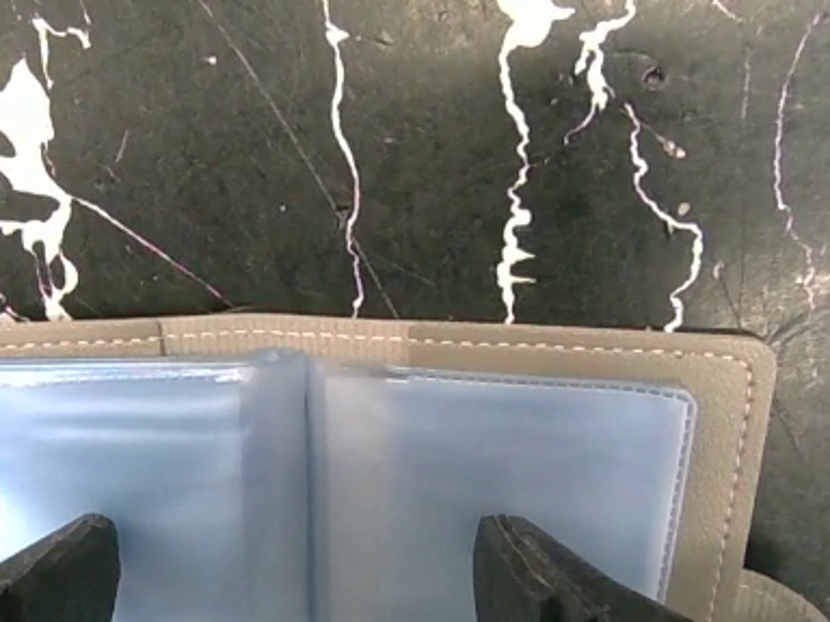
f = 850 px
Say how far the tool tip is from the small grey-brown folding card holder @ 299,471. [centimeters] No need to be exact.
1 centimeter
